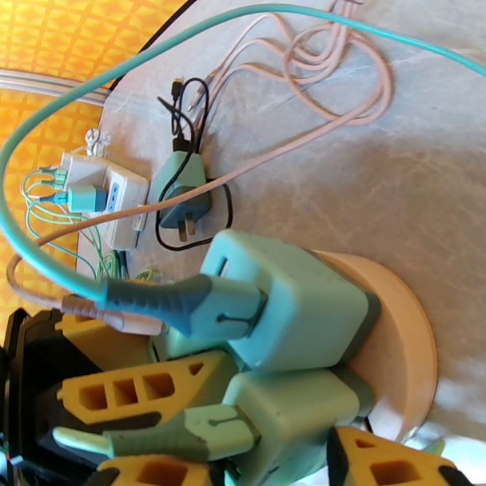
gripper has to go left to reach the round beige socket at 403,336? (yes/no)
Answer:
No.
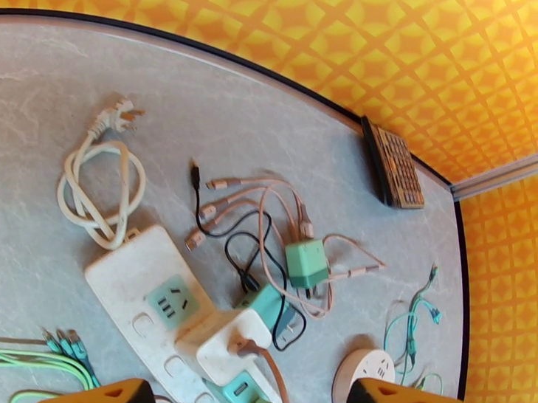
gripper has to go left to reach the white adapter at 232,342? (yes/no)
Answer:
Yes.
